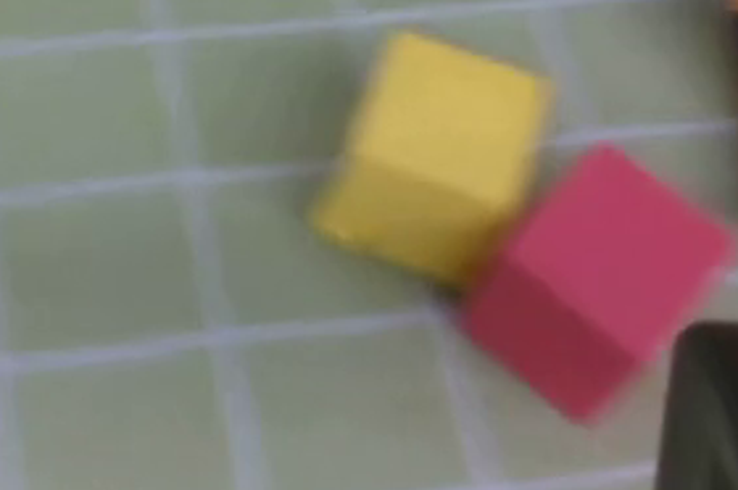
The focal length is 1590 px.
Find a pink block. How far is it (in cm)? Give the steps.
Location: (612, 262)
Edges: (520, 375), (670, 191)
Span in the image = sqrt((670 - 520)^2 + (375 - 191)^2) = 237 px
Real span ≈ 5.1 cm
Depth = focal length * real span / span in the image = 1590 * 5.1 / 237 = 34.2 cm
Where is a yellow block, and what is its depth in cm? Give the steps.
Location: (425, 196)
Edges: (397, 263), (479, 57)
Span in the image = sqrt((479 - 397)^2 + (263 - 57)^2) = 222 px
Real span ≈ 5.0 cm
Depth = focal length * real span / span in the image = 1590 * 5.0 / 222 = 35.8 cm
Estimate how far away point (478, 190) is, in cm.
34.0
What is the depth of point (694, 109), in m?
0.40
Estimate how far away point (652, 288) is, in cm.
32.9
